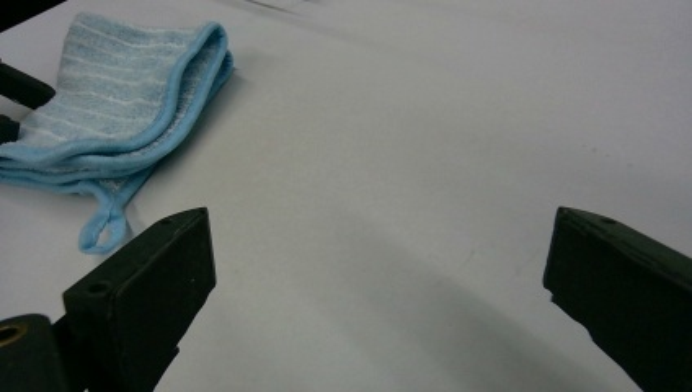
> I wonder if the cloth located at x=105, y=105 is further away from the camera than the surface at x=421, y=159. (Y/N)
Y
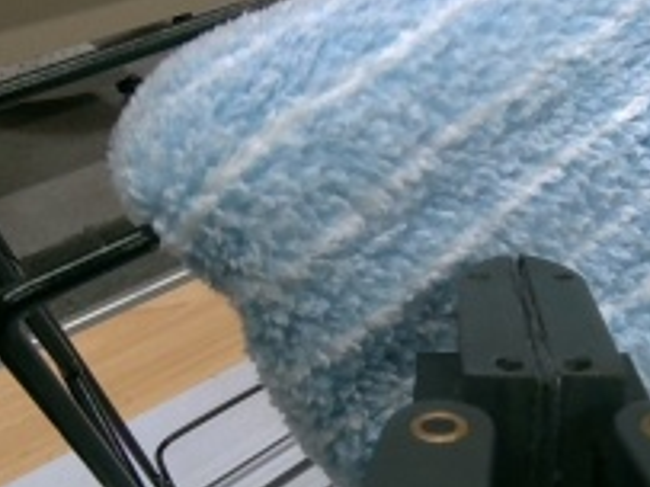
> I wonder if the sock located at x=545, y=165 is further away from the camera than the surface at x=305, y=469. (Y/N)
N
